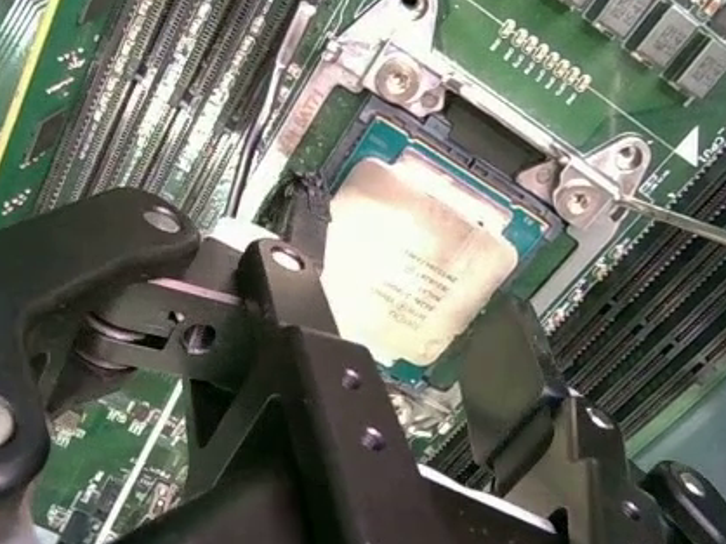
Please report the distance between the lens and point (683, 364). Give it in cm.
Roughly 17.3 centimeters.

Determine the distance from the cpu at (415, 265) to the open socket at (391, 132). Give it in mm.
Roughly 30 millimeters.

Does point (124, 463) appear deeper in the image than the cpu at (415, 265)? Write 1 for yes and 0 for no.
1

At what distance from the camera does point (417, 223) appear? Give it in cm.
Roughly 15.0 centimeters.

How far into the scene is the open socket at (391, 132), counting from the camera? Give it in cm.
Roughly 14.5 centimeters.

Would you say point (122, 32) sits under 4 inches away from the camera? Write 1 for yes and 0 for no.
0

